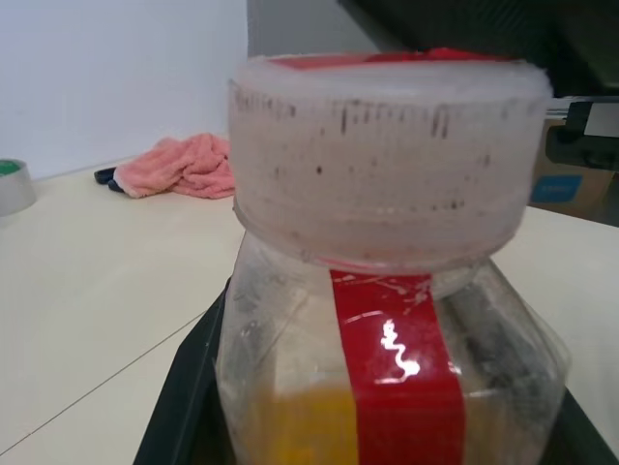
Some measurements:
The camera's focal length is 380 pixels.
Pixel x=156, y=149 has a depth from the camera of 546 millimeters.
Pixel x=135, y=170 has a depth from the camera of 509 millimeters.
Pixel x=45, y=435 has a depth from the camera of 213 millimeters.
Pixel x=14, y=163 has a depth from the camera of 466 millimeters.
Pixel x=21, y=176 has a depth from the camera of 453 millimeters.
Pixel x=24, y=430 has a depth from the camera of 215 millimeters.
